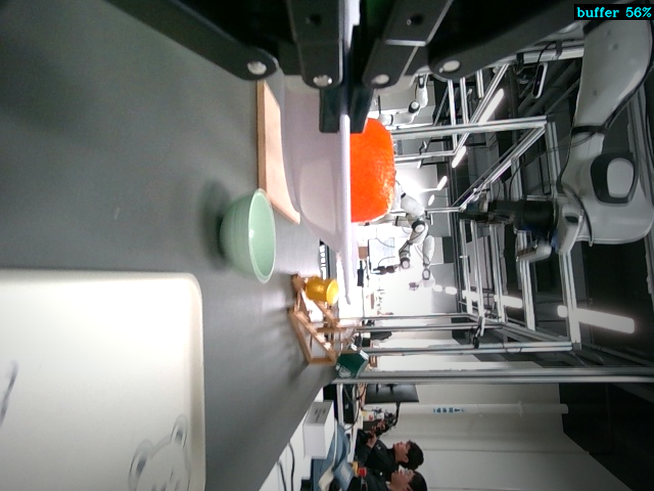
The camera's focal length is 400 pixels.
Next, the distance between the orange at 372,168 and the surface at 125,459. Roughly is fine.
About 0.32 metres apart.
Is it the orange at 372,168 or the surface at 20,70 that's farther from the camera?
The surface at 20,70 is further away.
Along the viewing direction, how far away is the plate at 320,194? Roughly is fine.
About 0.19 metres.
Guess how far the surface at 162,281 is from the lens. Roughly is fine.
I'd estimate 0.40 metres.
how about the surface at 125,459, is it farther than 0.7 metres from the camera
no
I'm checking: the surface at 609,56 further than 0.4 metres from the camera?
yes
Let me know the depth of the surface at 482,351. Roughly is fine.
2.03 metres.
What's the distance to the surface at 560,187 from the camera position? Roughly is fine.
It's about 0.81 metres away.
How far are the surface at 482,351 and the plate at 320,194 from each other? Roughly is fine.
Around 2.10 metres, point to point.
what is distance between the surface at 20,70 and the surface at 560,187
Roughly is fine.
Roughly 0.88 metres.
